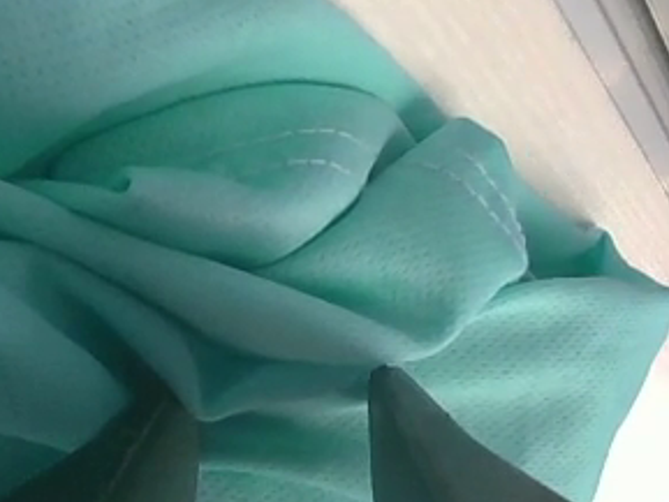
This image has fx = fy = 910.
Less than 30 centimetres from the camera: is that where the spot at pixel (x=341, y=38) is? yep
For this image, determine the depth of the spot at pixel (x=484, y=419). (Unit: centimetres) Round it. Roughly 17 centimetres from the viewpoint.
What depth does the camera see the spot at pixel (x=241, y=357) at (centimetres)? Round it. 13 centimetres or so.
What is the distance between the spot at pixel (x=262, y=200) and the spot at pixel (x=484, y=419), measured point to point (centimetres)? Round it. Around 7 centimetres, point to point.
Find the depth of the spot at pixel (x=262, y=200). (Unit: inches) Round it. Maybe 5 inches.
